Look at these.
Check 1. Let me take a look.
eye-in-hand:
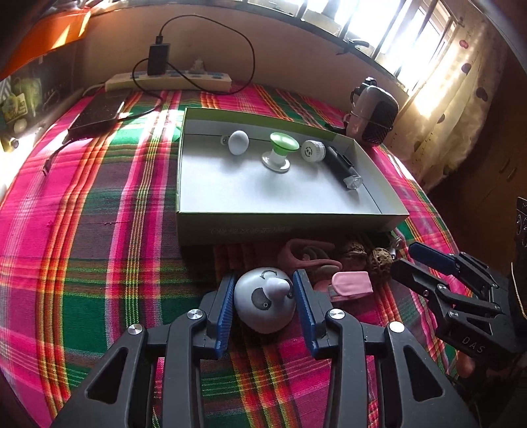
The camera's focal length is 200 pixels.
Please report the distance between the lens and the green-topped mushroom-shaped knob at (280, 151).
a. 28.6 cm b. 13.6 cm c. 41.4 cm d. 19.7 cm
d.
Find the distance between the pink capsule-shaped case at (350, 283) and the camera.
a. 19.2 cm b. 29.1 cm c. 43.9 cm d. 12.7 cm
d.
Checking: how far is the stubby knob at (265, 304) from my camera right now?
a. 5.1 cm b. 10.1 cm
b.
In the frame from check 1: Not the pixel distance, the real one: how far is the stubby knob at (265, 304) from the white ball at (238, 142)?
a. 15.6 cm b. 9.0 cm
a.
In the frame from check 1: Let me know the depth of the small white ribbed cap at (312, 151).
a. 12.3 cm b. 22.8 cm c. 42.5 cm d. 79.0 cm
b.
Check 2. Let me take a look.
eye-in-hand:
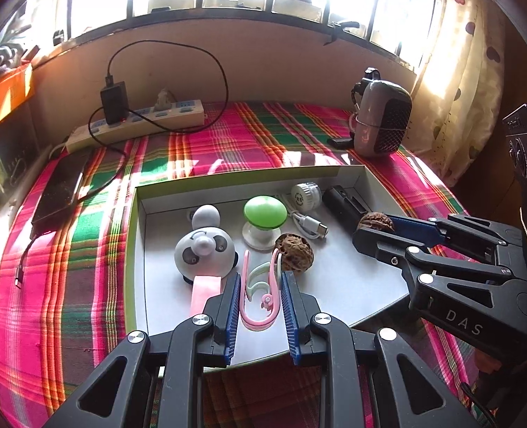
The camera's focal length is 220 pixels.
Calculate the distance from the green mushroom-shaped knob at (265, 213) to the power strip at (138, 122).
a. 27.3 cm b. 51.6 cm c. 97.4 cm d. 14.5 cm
a.
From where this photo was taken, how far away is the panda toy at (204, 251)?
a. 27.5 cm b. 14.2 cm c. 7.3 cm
b.
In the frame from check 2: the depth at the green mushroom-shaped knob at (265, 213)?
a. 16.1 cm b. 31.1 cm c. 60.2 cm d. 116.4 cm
a.
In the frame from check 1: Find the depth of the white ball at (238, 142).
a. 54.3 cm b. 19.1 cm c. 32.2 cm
b.
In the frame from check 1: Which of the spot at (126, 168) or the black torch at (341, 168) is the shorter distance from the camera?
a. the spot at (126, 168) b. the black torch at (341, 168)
a.
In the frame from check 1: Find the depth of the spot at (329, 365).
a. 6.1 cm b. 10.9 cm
b.
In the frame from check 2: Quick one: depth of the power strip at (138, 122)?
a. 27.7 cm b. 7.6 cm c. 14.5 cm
a.
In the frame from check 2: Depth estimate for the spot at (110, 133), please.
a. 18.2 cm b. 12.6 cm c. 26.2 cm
c.
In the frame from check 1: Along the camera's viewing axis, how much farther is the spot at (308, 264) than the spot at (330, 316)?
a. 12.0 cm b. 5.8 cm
b.
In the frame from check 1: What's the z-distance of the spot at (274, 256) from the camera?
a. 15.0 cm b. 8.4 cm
a.
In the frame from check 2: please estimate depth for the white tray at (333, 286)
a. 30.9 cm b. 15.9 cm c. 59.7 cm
b.
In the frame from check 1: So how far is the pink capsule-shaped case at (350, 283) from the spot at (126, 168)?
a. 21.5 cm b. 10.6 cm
a.
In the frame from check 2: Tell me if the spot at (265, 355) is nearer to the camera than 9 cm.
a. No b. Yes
a.
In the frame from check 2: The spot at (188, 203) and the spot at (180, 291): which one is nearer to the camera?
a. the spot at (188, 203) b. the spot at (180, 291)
b.
